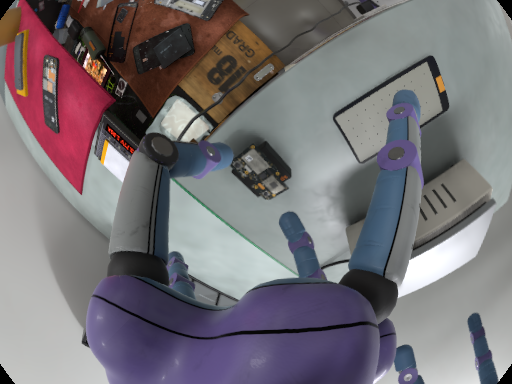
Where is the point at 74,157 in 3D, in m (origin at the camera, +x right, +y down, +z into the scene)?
(-0.373, -0.071, 0.247)

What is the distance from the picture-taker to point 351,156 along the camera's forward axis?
18.8 centimetres

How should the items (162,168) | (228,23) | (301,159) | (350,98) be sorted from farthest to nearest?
(228,23) → (301,159) → (350,98) → (162,168)

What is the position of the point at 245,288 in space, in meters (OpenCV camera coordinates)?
(-0.028, 0.260, 0.455)

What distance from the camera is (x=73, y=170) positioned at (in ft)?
0.891

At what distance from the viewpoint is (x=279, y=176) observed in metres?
0.200

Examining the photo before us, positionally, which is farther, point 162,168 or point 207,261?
point 207,261

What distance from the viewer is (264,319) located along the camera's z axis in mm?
25

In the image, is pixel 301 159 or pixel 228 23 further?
pixel 228 23

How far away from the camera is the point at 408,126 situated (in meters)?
0.070

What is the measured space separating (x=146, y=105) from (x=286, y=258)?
1.559 ft

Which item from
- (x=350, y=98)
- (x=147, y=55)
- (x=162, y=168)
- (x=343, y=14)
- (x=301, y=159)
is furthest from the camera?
(x=343, y=14)

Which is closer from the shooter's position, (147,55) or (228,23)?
(228,23)

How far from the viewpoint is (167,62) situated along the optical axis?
0.972 feet

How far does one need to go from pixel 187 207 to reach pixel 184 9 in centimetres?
39.6

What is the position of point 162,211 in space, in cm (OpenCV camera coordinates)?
(-3.6, 0.8, 6.5)

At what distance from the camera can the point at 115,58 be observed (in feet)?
0.939

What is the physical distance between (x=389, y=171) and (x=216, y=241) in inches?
12.09

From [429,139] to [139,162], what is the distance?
11.01 inches

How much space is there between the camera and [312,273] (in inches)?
5.85

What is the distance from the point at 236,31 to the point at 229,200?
1.041 feet

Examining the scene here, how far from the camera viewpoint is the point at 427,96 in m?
0.120

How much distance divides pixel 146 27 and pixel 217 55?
0.653 feet
